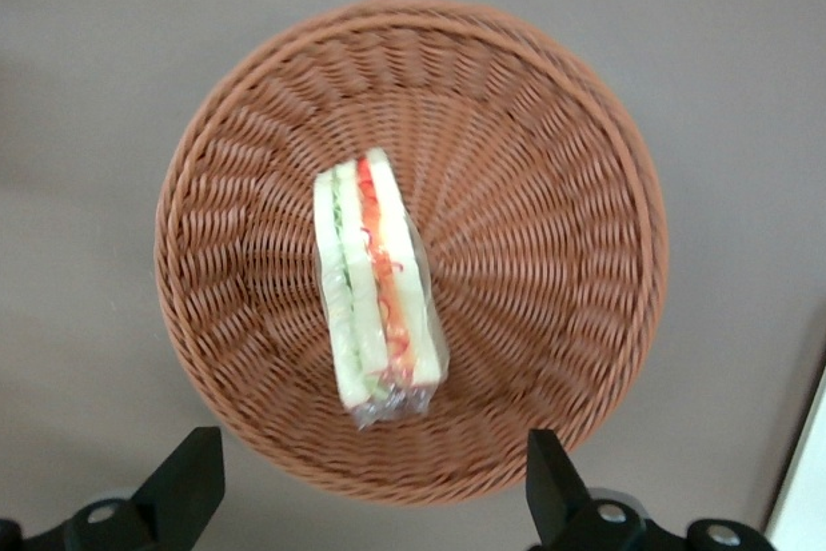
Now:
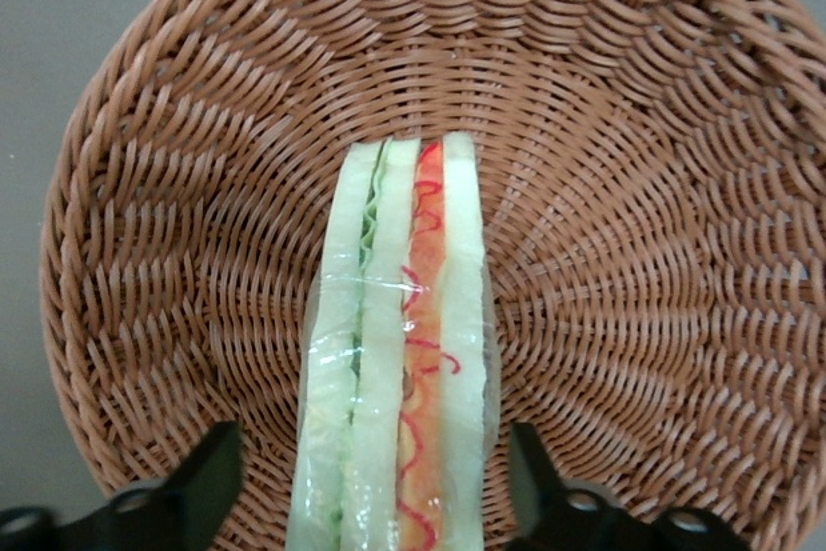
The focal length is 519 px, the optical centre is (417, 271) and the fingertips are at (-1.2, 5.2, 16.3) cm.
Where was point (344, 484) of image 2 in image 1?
[356, 337]
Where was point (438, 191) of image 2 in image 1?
[370, 184]
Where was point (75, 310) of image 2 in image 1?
[186, 320]
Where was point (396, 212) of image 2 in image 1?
[351, 202]
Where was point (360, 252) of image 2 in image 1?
[336, 229]
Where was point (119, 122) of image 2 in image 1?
[184, 200]
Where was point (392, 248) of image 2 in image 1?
[353, 220]
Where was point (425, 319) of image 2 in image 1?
[379, 250]
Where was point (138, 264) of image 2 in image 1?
[212, 287]
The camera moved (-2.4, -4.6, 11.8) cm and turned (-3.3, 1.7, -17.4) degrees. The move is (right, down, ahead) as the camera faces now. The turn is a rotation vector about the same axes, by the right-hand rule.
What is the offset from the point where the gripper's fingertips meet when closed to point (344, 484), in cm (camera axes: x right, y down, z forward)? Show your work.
Match in image 1: (356, 337)
Lens distortion: small
Corrected for the turn = (356, 337) rotated by (3.3, -1.7, 17.4) degrees = (328, 284)
Shift in y = 284 − 484 = -200 px
Pixels from centre = 284 − 271 = 13 px
Depth = (focal length × move down − pixels from centre × move ahead) / shift = (519 × (-4.6) − 13 × 11.8) / (-200) = (-2387.4 − 153.4) / (-200) = -2540.8 / (-200) = 12.7 cm
Right of the camera = (x − centre x) × depth / focal length = (344 − 417) × 12.7 / 519 = -1.8 cm
Down from the camera = (y − centre y) × depth / focal length = (484 − 271) × 12.7 / 519 = 5.2 cm
Offset = (right, down, depth) − fingertips = (-1.8, 5.2, 12.7) − (-1.2, 5.2, 16.3) = (-0.6, 0.0, -3.6) cm
Would closing now pinch that exact spot? maybe
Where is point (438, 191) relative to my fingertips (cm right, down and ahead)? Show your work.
Match in image 1: (370, 184)
Lens distortion: small
Corrected for the turn = (370, 184) rotated by (3.3, -1.7, 17.4) degrees = (387, 141)
Shift in x = 387 − 438 = -51 px
Pixels from centre = 387 − 417 = -30 px
Depth = (focal length × move right − pixels from centre × move ahead) / shift = (519 × (-2.4) − (-30) × 11.8) / (-51) = (-1245.6 − (-354)) / (-51) = -891.6 / (-51) = 17.5 cm
Right of the camera = (x − centre x) × depth / focal length = (438 − 417) × 17.5 / 519 = 0.7 cm
Down from the camera = (y − centre y) × depth / focal length = (191 − 271) × 17.5 / 519 = -2.7 cm
Offset = (right, down, depth) − fingertips = (0.7, -2.7, 17.5) − (-1.2, 5.2, 16.3) = (1.9, -7.9, 1.2) cm
Would closing now pinch that exact spot? no
